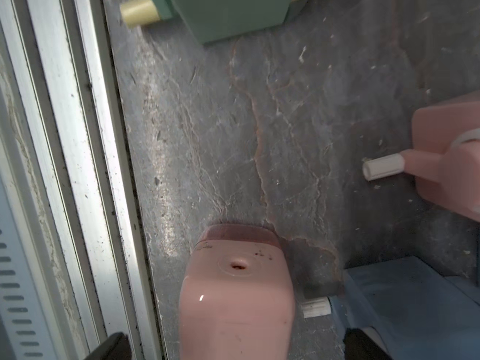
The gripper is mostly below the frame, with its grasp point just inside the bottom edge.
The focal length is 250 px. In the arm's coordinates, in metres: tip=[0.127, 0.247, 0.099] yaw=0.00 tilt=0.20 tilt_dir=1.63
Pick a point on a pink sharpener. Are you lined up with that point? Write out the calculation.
Pink sharpener: pixel (236, 325)
Going straight down, the gripper lands at: (236, 329)
Gap right in the picture ≈ 0.000 m
Gap up in the picture ≈ 0.002 m
Picture right, in the arm's axes = (cos(yaw), sin(yaw)) = (cos(0.00), sin(0.00)) = (1.000, 0.000)
Picture up, in the arm's axes = (-sin(yaw), cos(yaw)) = (0.000, 1.000)
Move = gap right × picture right + gap up × picture up = 0.000 × (1.000, 0.000) + 0.002 × (0.000, 1.000) = (0.000, 0.002) m
Goal = tip + move = (0.127, 0.247) + (0.000, 0.002) = (0.127, 0.249) m
Length of the move = √(0.000² + 0.002²) = 0.002 m
Lined up (within 0.02 m)? 0.002 < 0.02, so yes
